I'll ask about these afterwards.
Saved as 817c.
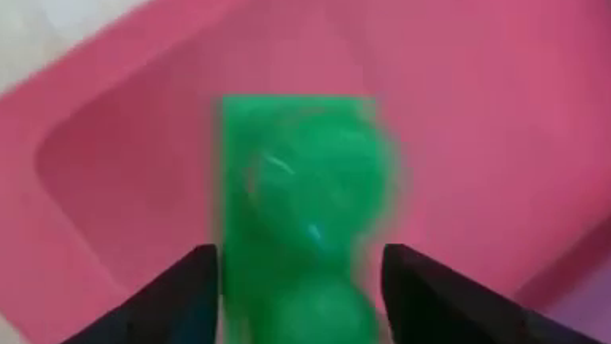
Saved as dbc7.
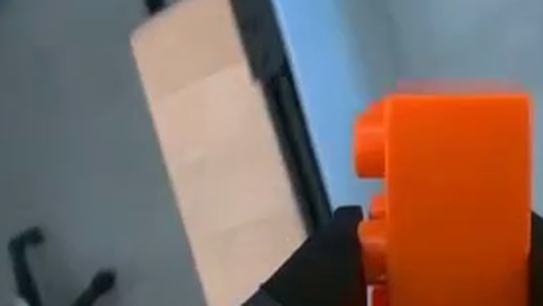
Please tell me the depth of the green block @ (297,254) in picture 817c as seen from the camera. Looking through the camera, the green block @ (297,254) in picture 817c is about 89 millimeters away.
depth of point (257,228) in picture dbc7 Point (257,228) in picture dbc7 lies at roughly 397 millimeters from the camera.
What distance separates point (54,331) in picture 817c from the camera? Along the camera's viewing axis, point (54,331) in picture 817c is 169 millimeters out.
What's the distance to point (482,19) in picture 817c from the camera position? From where the picture was taken, point (482,19) in picture 817c is about 212 millimeters away.
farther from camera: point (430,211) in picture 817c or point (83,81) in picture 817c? Checking point (430,211) in picture 817c against point (83,81) in picture 817c, the farther from the camera turns out to be point (430,211) in picture 817c.
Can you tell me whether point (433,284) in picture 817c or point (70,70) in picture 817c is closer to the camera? Of point (433,284) in picture 817c and point (70,70) in picture 817c, the camera is closer to point (433,284) in picture 817c.
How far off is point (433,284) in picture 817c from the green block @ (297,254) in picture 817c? Taking depth into account, the green block @ (297,254) in picture 817c and point (433,284) in picture 817c are 23 millimeters apart.
